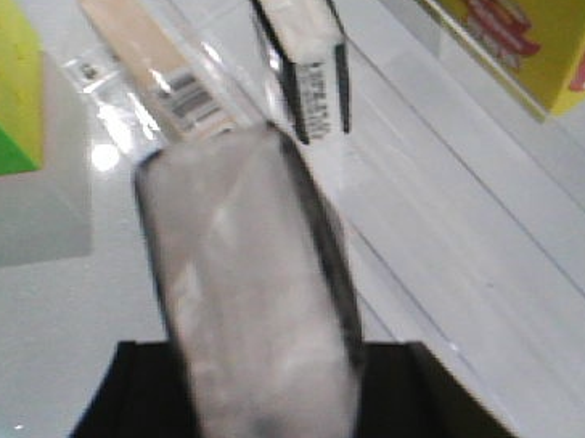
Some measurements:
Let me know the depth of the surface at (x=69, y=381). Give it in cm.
39.8
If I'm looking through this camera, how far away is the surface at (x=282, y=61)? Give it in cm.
29.5
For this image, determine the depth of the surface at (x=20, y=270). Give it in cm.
41.9
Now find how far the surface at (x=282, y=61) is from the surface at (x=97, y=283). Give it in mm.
181
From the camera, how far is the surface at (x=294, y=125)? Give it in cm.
34.2
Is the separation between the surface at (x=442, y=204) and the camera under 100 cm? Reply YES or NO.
YES
